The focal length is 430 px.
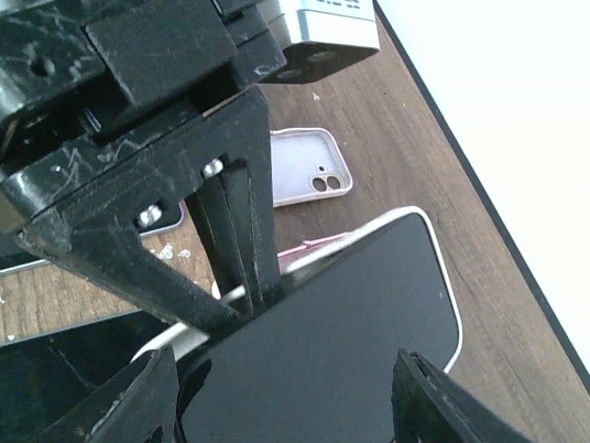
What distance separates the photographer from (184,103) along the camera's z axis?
103 millimetres

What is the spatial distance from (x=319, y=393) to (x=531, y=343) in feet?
1.334

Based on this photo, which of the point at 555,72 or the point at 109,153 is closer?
the point at 109,153

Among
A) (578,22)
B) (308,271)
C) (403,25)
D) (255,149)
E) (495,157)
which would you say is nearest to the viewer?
(255,149)

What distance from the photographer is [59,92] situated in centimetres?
6.5

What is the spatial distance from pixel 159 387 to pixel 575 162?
0.499 metres

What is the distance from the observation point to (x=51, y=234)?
84mm

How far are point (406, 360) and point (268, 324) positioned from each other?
0.158ft

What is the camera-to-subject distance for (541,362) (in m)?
0.447

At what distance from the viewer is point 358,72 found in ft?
1.722

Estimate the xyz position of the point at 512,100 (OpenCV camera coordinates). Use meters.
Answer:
(0.249, -0.138, 0.495)

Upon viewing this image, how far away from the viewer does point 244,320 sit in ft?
0.402

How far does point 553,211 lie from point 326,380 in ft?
1.477

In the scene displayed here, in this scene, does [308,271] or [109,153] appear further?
[308,271]

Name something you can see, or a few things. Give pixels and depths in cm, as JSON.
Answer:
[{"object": "empty pale case", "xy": [308, 163], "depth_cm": 42.7}, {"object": "phone", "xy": [319, 367], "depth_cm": 13.5}]

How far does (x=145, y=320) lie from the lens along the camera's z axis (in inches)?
12.00

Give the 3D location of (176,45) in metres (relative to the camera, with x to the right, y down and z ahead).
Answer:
(-0.021, -0.032, 0.077)

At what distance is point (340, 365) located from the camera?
5.59 inches
